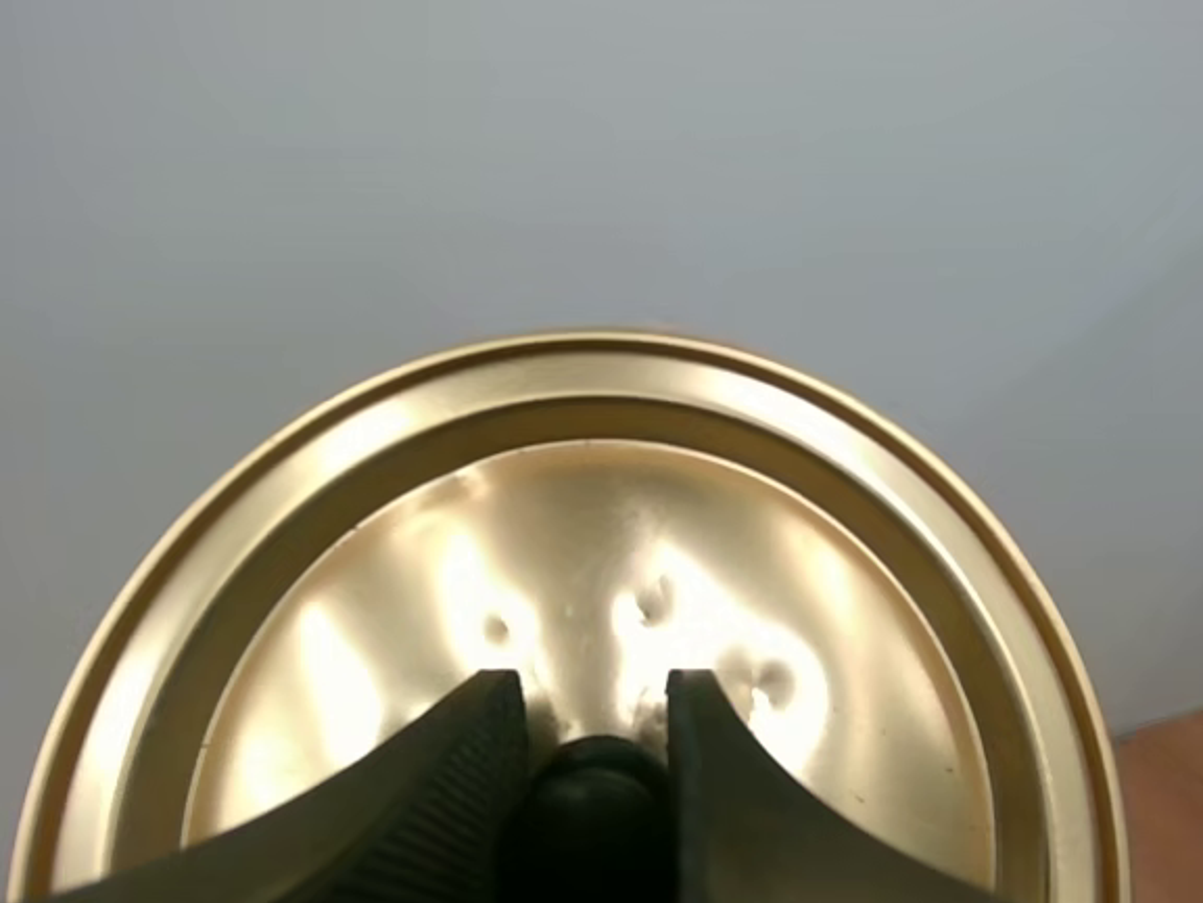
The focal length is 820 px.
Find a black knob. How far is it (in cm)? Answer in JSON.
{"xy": [590, 847], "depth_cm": 11.2}
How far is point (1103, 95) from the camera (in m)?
0.360
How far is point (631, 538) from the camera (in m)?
0.147
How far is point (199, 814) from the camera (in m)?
0.131
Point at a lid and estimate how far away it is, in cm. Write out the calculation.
Pixel: (836, 588)
Opposite edges: (120, 597), (1087, 686)
Size in pixels = sqrt((1087 - 120)**2 + (686 - 597)**2) = 971 px
Real size ~ 15.7 cm
Depth = focal length * real size / size in pixels = 820 * 15.7 / 971 = 13.3 cm
